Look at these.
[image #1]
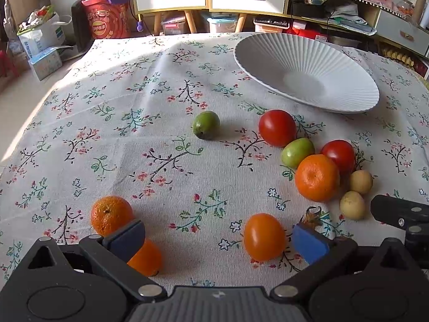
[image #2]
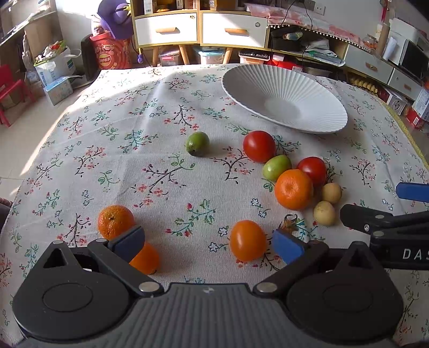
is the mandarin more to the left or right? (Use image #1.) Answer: Left
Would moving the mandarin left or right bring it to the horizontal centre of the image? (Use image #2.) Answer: Right
